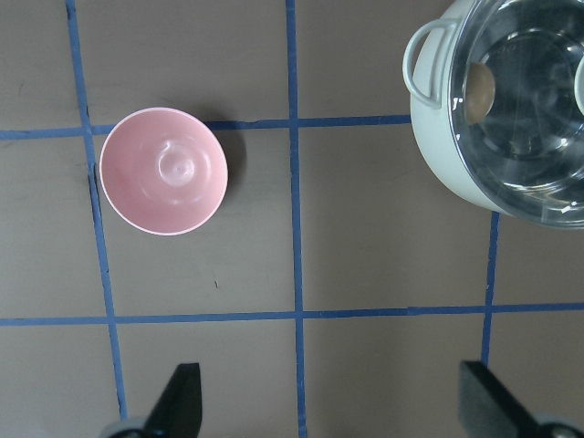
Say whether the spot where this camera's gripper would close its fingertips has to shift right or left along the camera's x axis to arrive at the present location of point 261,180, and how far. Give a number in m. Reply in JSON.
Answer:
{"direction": "left", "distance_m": 0.053}

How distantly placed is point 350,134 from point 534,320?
334 millimetres

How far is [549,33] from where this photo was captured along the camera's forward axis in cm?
42.6

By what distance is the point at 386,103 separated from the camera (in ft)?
1.578

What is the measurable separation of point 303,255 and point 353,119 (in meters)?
0.173

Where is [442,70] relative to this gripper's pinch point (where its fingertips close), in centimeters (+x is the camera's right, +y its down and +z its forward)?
(11.5, -18.7, 20.6)

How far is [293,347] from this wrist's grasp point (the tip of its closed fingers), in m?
0.404

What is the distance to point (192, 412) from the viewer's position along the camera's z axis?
135 millimetres

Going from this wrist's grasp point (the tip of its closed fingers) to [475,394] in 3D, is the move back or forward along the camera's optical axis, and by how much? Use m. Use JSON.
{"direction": "back", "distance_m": 0.029}

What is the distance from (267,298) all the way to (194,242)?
4.56 inches

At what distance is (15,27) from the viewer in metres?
0.467

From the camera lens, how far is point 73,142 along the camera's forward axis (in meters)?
0.495

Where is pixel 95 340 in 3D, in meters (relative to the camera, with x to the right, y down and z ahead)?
(-0.262, 0.160, 0.551)

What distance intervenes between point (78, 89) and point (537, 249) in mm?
576

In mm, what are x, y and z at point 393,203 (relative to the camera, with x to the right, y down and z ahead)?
(117, -18, 506)

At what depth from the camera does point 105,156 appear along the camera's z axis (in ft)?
1.467

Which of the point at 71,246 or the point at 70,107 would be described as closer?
the point at 70,107

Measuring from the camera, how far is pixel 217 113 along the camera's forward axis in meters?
0.486

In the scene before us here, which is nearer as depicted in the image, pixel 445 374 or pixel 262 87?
pixel 262 87

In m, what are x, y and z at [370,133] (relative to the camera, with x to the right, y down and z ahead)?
(0.087, -0.098, 0.489)

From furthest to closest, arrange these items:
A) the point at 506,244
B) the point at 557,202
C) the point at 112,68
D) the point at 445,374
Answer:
the point at 445,374 > the point at 506,244 > the point at 112,68 > the point at 557,202

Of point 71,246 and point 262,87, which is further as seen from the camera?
point 71,246

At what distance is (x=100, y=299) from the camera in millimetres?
538

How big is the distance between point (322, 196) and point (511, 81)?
237mm

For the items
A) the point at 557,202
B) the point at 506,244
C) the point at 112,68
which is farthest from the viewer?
the point at 506,244

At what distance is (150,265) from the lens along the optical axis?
52.7 centimetres

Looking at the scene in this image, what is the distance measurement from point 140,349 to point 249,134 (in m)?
0.313
